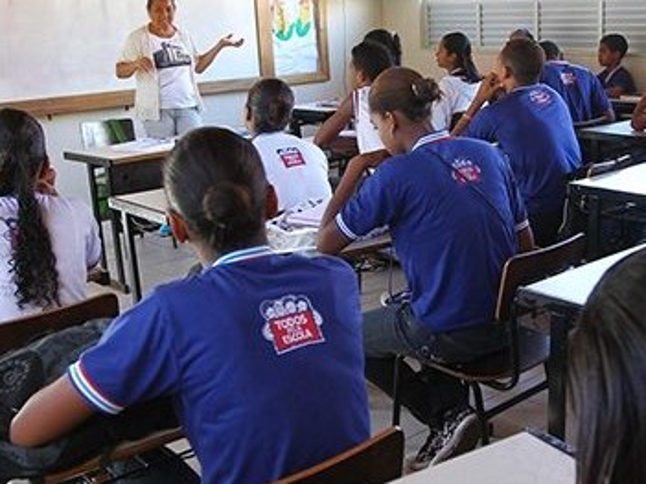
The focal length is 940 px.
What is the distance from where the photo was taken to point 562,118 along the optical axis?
4096mm

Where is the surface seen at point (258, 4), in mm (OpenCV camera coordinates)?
(-544, -2015, 7996)

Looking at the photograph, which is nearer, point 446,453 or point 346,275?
point 346,275

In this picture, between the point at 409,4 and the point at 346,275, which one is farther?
the point at 409,4

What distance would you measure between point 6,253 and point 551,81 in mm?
3950

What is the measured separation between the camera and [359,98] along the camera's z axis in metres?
4.58

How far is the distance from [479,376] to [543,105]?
1797mm

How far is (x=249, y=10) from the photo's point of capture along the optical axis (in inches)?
313

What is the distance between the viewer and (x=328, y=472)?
1456mm

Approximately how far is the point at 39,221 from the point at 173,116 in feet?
13.2

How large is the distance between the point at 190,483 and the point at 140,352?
0.59 meters

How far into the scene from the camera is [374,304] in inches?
178

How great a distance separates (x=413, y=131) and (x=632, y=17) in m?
5.04

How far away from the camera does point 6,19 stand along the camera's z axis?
6745 mm

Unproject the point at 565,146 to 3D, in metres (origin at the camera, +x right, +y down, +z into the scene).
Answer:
(1.06, -0.42, 4.04)

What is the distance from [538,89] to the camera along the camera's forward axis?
4105mm

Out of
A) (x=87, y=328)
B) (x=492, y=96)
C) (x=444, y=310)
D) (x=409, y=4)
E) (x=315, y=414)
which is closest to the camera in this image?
(x=315, y=414)

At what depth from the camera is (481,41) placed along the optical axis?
8.38 m

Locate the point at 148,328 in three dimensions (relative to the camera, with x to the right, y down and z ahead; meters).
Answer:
(-0.28, 0.14, 1.52)

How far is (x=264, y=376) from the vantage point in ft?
5.12

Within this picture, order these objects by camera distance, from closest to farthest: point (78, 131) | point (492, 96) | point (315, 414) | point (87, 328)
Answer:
1. point (315, 414)
2. point (87, 328)
3. point (492, 96)
4. point (78, 131)

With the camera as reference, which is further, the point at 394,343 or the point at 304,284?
the point at 394,343

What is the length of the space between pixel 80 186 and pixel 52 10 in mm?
1318
